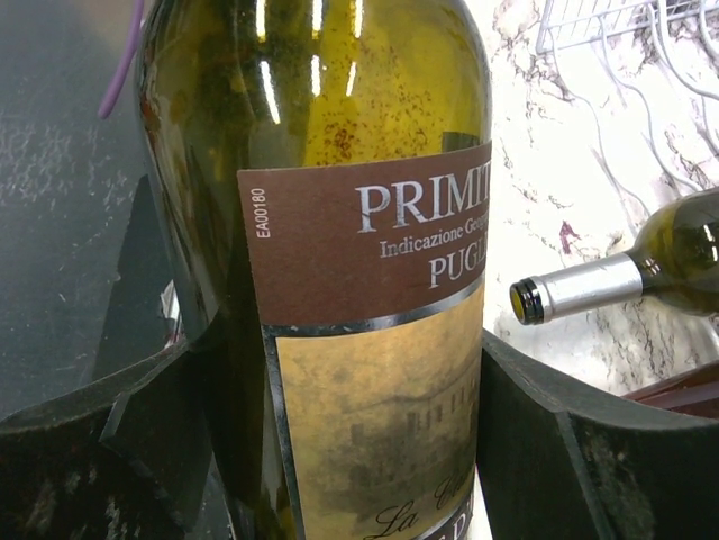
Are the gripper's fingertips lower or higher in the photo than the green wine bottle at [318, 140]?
lower

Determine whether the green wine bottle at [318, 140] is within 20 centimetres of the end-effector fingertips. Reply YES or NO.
YES

